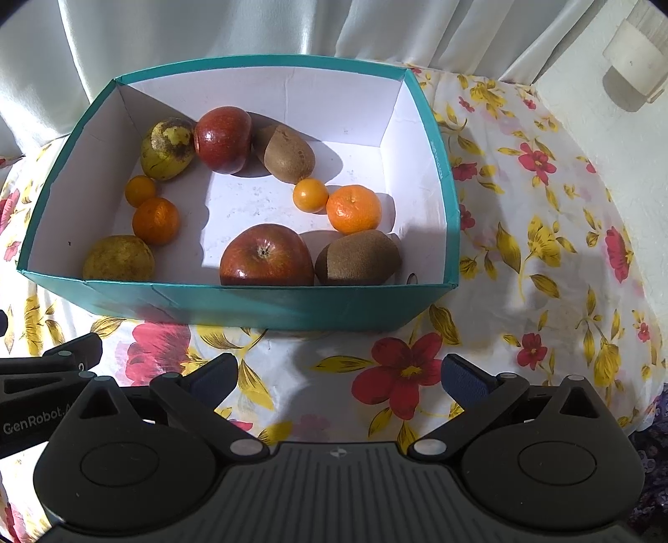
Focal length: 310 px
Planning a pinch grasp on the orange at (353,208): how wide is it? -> 4 cm.
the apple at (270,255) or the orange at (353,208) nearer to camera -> The apple.
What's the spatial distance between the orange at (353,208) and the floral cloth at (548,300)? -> 23 cm.
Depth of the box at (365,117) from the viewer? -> 28 cm.
